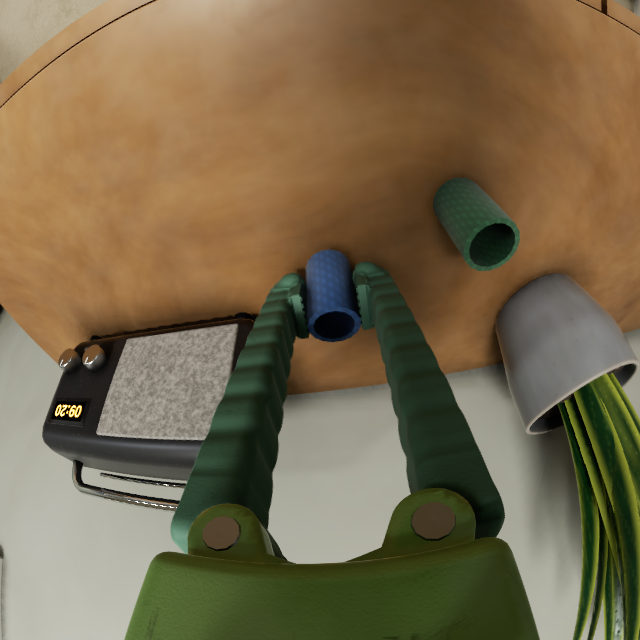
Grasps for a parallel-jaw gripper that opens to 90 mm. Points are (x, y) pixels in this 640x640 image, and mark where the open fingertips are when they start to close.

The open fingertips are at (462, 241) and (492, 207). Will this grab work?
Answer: No

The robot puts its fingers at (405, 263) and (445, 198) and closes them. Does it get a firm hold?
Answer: No

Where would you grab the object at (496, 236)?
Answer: [[441, 248], [506, 194]]

